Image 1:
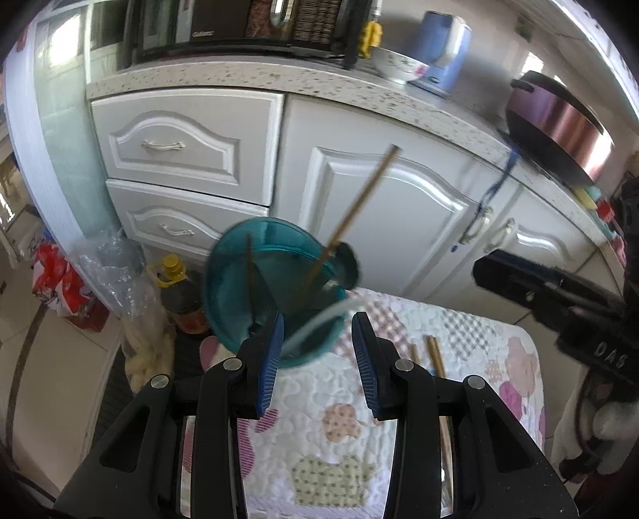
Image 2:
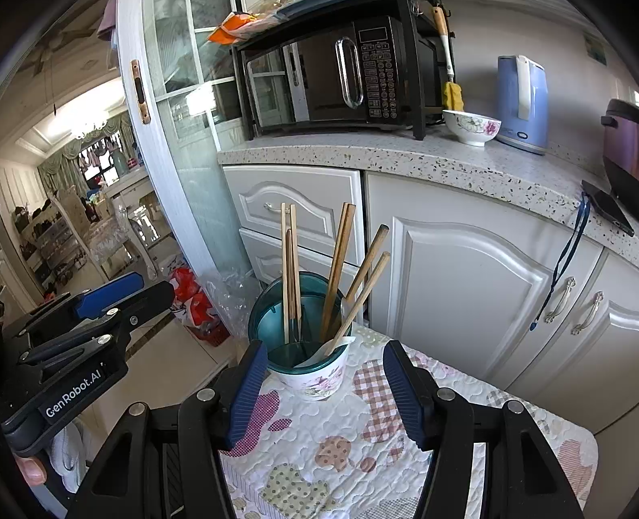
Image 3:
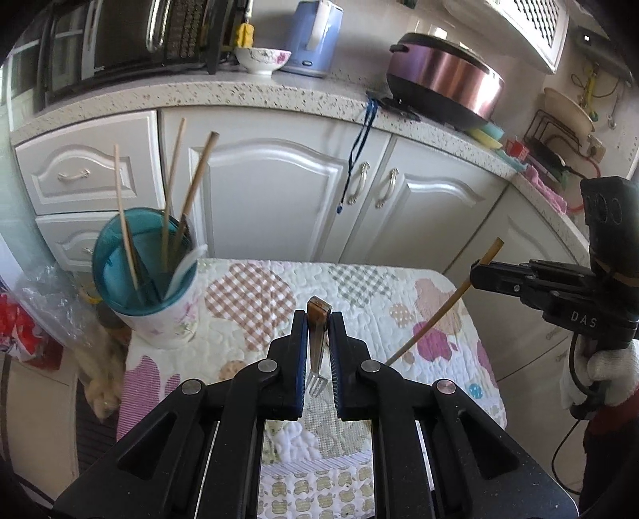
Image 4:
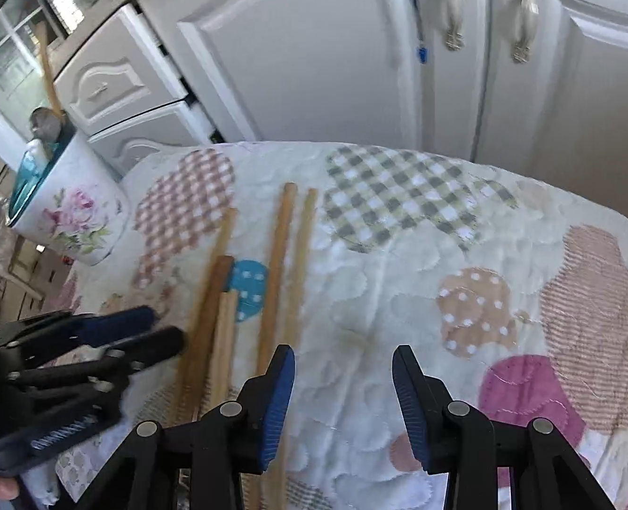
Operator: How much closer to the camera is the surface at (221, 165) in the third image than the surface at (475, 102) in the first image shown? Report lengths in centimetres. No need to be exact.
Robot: 13 cm
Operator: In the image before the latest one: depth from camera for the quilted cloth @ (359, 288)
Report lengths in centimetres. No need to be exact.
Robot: ~41 cm
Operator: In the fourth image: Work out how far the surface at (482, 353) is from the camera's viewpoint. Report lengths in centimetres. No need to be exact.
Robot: ~12 cm
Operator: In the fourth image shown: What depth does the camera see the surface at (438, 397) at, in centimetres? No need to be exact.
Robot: ~8 cm
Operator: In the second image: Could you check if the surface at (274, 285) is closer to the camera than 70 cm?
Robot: yes
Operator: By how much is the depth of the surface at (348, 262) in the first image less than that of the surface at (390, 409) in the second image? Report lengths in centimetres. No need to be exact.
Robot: 8 cm
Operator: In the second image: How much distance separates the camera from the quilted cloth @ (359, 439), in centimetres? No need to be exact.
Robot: ~25 cm
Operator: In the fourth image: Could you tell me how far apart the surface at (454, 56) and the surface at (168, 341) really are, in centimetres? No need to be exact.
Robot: ~36 cm
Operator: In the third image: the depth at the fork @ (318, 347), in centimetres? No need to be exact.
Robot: ~13 cm
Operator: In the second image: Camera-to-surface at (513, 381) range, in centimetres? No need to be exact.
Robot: ~41 cm
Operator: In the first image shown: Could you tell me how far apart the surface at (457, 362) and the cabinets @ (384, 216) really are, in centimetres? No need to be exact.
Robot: ~29 cm
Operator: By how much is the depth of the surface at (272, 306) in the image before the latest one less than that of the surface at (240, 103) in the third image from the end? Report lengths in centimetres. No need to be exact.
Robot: 27 cm
